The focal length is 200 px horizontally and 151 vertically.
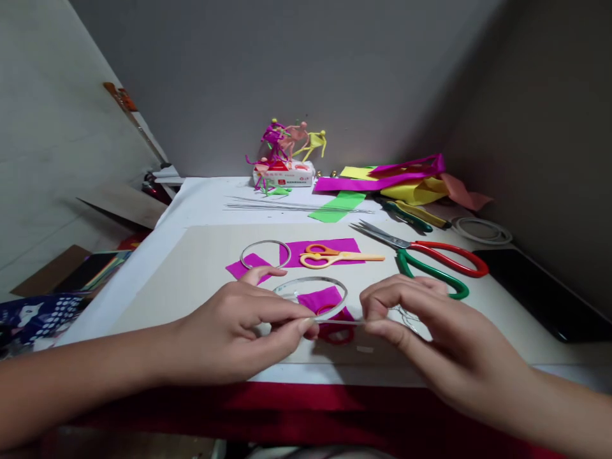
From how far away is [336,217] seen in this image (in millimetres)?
435

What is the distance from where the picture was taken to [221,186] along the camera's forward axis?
22.23 inches

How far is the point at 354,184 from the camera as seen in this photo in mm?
502

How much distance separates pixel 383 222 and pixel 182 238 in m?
0.40

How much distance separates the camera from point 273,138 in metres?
0.46

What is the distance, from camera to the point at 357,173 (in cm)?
55.2

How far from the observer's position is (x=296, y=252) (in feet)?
1.11

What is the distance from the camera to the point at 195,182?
0.60 m

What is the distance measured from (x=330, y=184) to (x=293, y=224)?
0.20m

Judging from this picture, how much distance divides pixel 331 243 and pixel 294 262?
83 millimetres

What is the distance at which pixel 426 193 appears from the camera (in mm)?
463

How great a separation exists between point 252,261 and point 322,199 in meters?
0.28

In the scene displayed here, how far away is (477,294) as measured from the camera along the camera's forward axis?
0.891 feet

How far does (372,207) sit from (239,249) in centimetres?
32.0

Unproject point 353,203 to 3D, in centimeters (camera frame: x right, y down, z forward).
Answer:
(11.4, -8.3, 48.2)

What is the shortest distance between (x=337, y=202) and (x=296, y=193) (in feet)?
0.38

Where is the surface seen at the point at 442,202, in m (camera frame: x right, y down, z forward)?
(0.321, -0.083, 0.481)

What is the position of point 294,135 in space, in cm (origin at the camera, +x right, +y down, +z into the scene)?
(-2.8, -29.6, 46.8)
